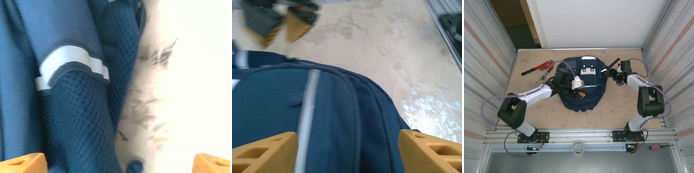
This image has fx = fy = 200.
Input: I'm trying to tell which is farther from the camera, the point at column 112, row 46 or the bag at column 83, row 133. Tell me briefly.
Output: The point at column 112, row 46 is further.
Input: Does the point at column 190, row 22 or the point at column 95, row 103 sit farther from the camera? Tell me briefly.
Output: It's the point at column 190, row 22.
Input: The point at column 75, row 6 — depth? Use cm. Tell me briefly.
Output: I'd say 13.4 centimeters.
